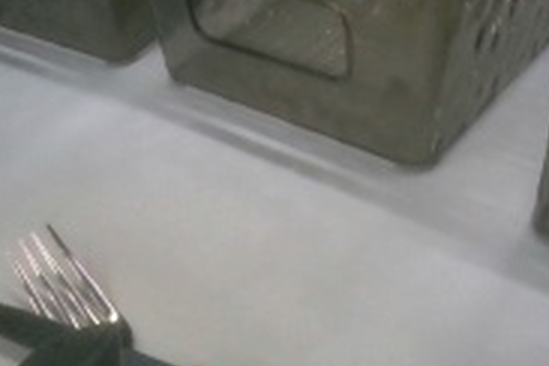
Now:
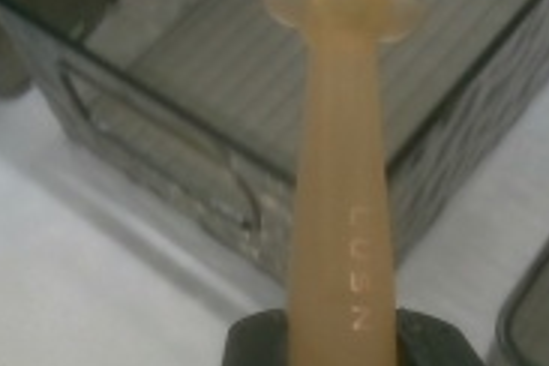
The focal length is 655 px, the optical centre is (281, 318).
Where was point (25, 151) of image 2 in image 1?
[136, 93]
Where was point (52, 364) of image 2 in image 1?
[165, 215]
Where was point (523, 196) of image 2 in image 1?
out of view
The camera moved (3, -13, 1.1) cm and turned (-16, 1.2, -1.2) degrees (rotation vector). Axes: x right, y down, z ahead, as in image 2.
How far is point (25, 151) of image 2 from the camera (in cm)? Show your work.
In image 1: (136, 93)
Lens distortion: small
Without the rotation = (136, 93) rotated by (16, -1.2, 1.2) degrees = (105, -146)
Disparity in y = -146 - 151 = -297 px
Pixels from centre = -146 - 318 = -464 px
Depth = (focal length · move down - pixels from centre · move ahead) / disparity = (655 · (-13) - (-464) · 1.1) / (-297) = (-8515 - (-510.4)) / (-297) = -8004.6 / (-297) = 27.0 cm
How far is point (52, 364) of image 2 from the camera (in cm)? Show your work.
In image 1: (165, 215)
Lens distortion: small
Without the rotation = (165, 215) rotated by (16, -1.2, 1.2) degrees = (144, 10)
Disparity in y = 10 - 364 = -354 px
Pixels from centre = 10 - 318 = -308 px
Depth = (focal length · move down - pixels from centre · move ahead) / disparity = (655 · (-13) - (-308) · 1.1) / (-354) = (-8515 - (-338.8)) / (-354) = -8176.2 / (-354) = 23.1 cm
